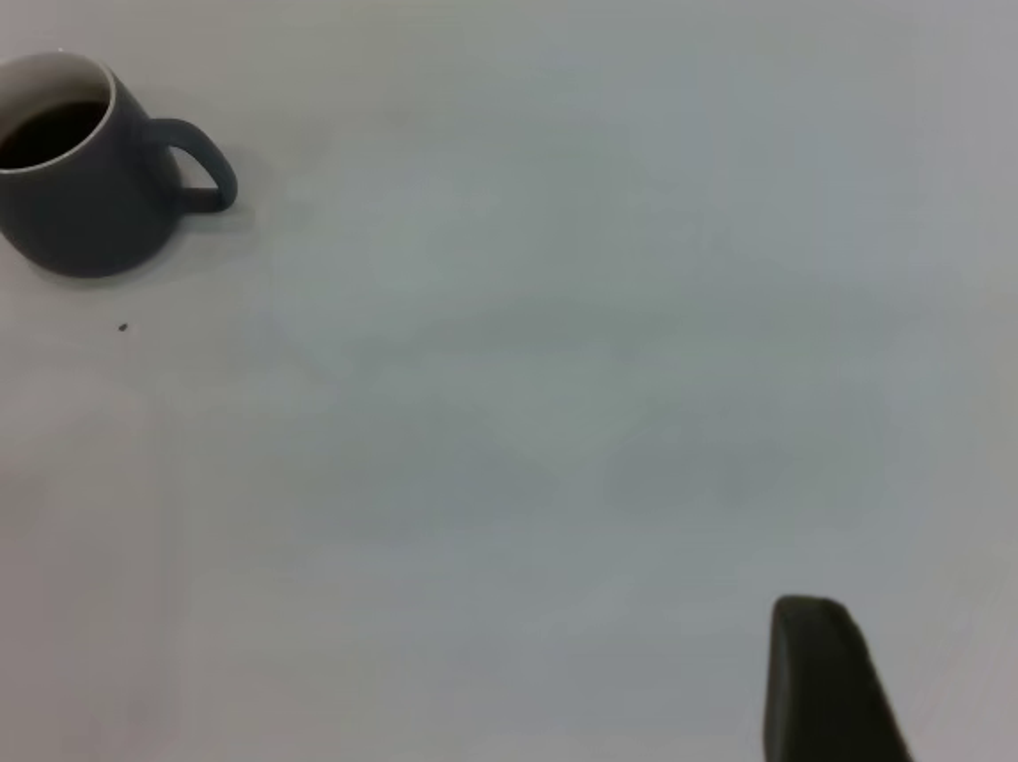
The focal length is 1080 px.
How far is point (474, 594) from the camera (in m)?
0.484
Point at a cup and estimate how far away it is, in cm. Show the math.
Location: (80, 190)
Endpoints: (118, 78), (118, 273)
Size in pixels = 273 - 78 = 195 px
Real size ≈ 10.4 cm
Distance from the camera = focal length × real size / size in pixels = 1080 × 10.4 / 195 = 57.6 cm
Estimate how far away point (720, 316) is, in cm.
55.4
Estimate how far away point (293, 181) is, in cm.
60.7
